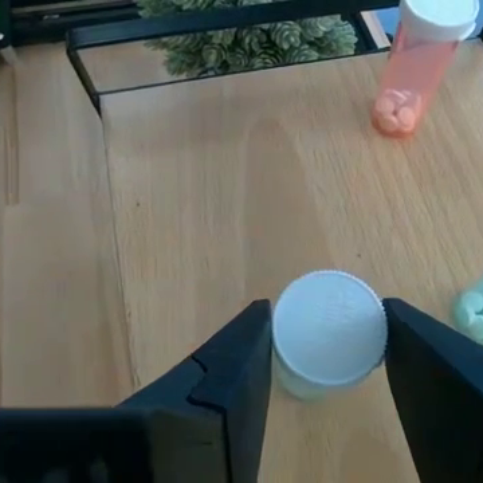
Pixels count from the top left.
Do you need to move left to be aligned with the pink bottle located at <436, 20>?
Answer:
Nope
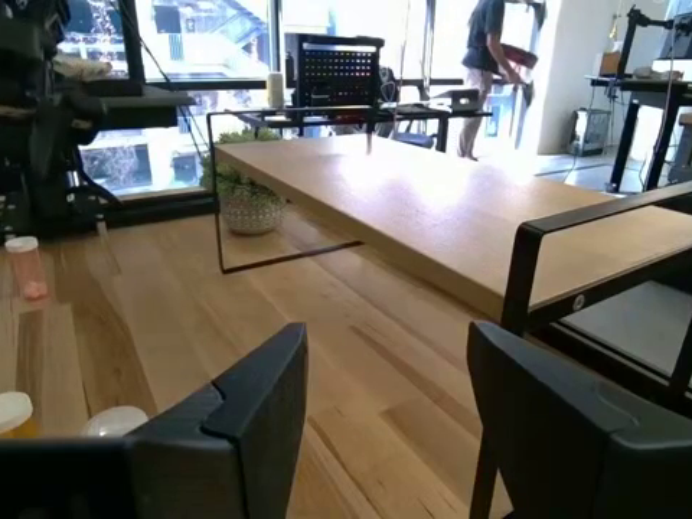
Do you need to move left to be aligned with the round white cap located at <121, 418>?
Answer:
Yep
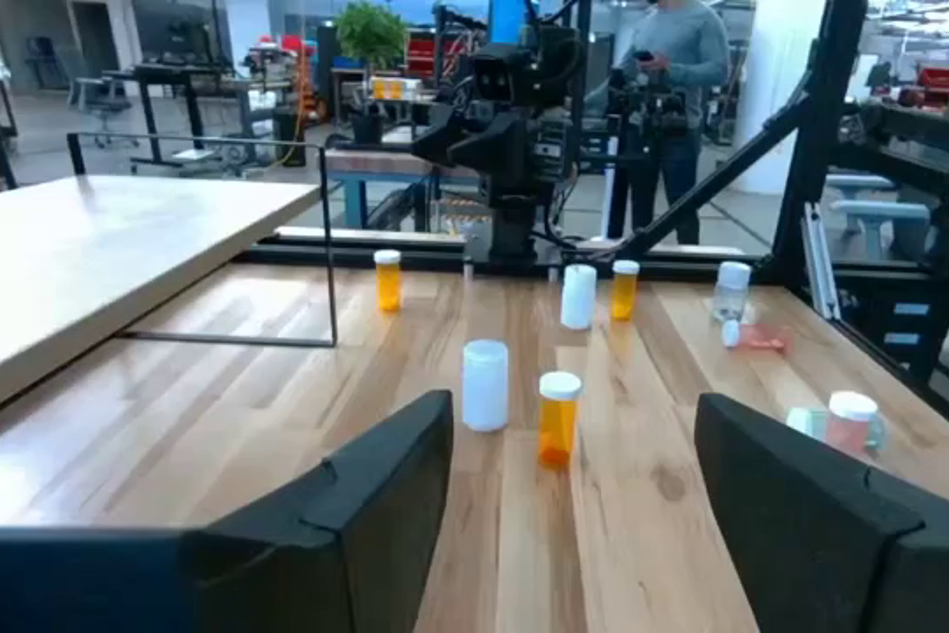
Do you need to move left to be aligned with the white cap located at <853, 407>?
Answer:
Nope
